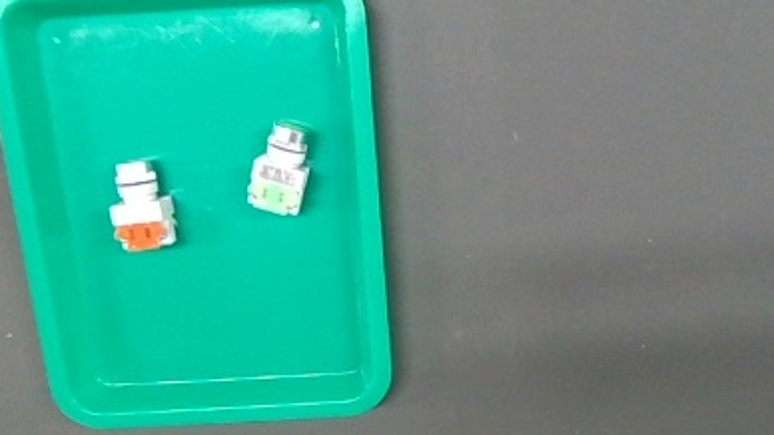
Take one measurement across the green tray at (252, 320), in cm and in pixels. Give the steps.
Actual size ≈ 26.1 cm
Edges: (17, 210), (377, 184)
Size in the image = √((377 - 17)² + (210 - 184)²) = 361 px
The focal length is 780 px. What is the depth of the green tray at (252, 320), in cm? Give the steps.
Distance from the camera = focal length × actual size / size in the image = 780 × 26.1 / 361 = 56.4 cm
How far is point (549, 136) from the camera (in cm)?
57.2
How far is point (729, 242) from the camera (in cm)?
59.4
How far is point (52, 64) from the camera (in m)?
0.553
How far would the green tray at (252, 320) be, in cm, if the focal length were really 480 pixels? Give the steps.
Distance from the camera = focal length × actual size / size in the image = 480 × 26.1 / 361 = 34.7 cm
